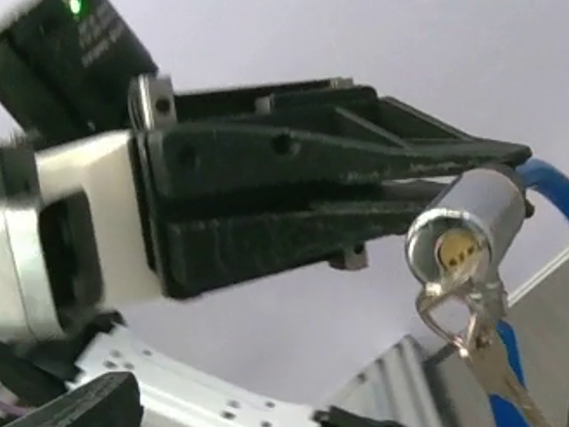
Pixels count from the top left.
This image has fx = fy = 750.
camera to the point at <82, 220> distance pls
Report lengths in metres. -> 0.256
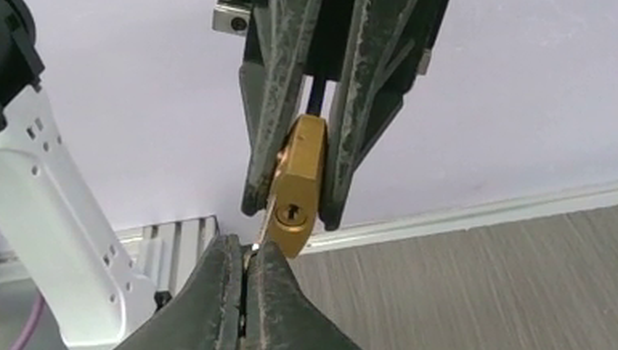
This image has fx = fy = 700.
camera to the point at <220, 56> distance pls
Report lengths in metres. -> 0.736
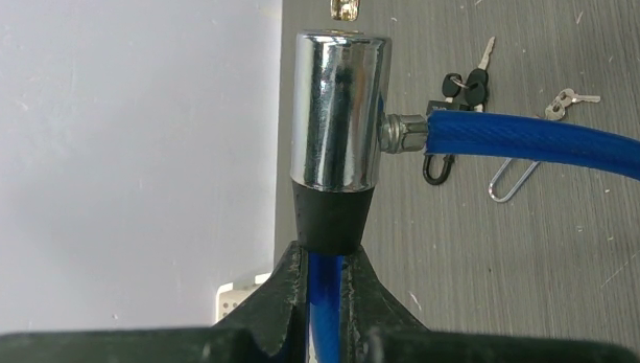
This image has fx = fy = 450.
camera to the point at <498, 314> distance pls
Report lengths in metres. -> 0.380
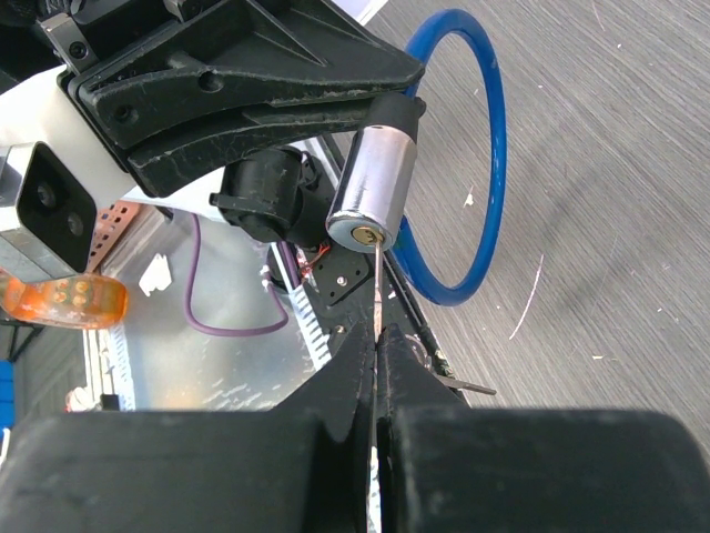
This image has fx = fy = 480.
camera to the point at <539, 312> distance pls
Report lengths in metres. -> 0.399
